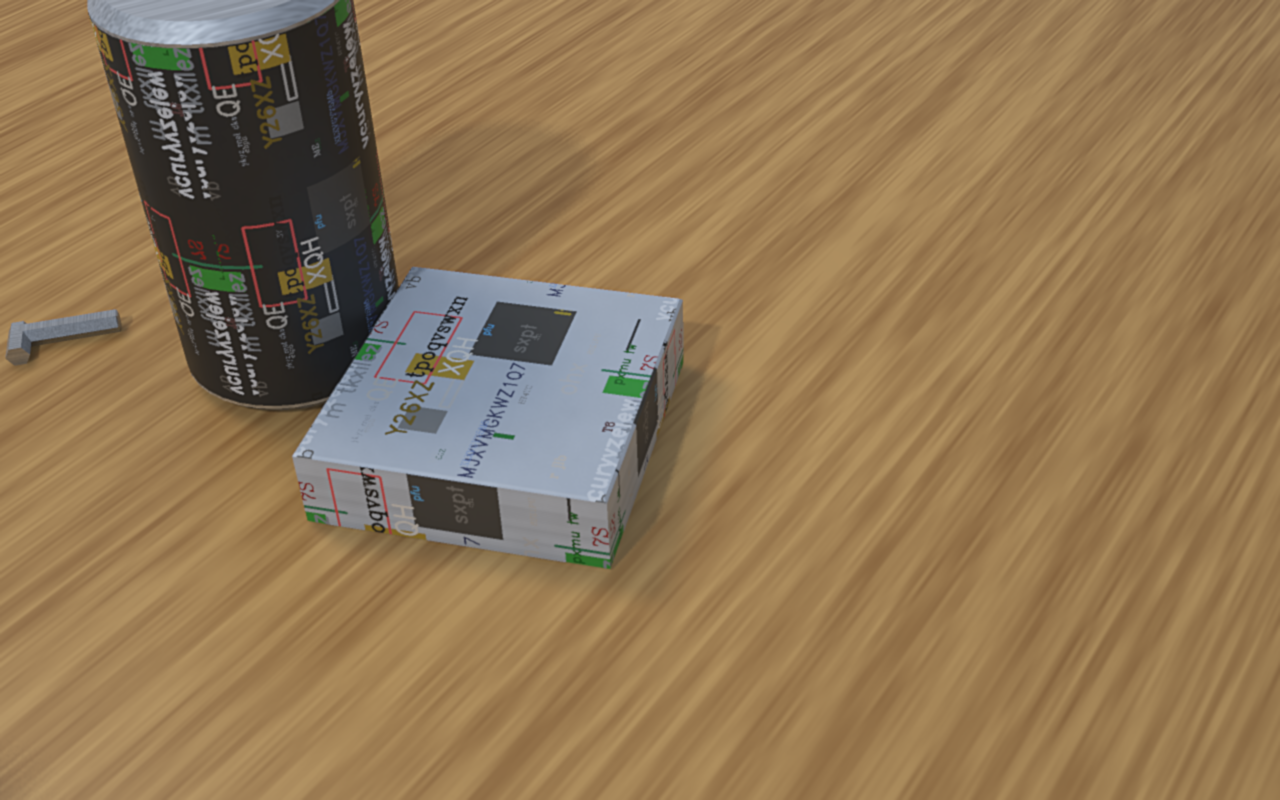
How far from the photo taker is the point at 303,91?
1.218ft

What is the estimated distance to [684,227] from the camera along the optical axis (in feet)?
1.645

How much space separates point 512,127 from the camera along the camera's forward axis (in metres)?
0.558

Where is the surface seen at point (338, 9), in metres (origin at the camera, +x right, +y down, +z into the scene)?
(-0.076, -0.099, 0.373)

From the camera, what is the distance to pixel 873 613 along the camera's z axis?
36.5 centimetres

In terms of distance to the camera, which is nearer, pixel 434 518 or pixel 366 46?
pixel 434 518

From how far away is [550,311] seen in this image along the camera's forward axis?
424 millimetres

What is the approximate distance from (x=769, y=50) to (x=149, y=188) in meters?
0.293

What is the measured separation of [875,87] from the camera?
57.5 centimetres

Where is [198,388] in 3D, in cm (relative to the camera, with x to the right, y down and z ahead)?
(-13.2, -0.3, 44.0)

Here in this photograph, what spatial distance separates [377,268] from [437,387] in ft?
0.150

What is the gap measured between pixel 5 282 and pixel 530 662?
247 millimetres

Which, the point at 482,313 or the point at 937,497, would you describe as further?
the point at 482,313

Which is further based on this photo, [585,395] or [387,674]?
[585,395]

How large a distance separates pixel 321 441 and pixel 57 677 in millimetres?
85

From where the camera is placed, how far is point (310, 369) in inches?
16.50

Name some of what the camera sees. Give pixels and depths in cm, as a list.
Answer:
- box (497, 416): 38.8 cm

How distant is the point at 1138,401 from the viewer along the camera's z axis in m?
0.425
